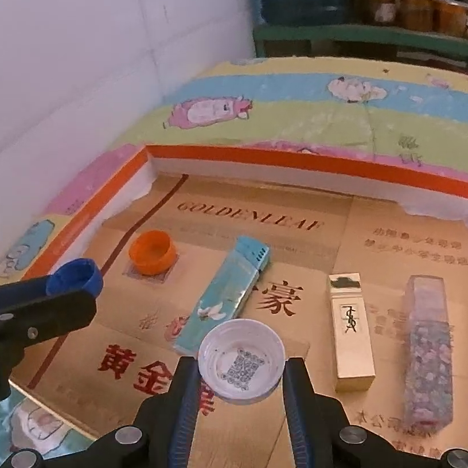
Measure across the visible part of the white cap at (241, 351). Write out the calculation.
Real size ≈ 3.1 cm
Endpoints: (241, 318), (241, 404)
Apparent size = 404 − 318 = 86 px
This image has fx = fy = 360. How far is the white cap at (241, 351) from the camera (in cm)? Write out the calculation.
Distance from the camera = focal length × real size / apparent size = 360 × 3.1 / 86 = 13.0 cm
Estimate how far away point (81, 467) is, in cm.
6.0
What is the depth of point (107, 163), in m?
0.362
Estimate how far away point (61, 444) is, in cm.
16.1
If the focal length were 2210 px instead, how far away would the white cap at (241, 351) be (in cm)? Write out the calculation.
Distance from the camera = focal length × real size / apparent size = 2210 × 3.1 / 86 = 79.7 cm
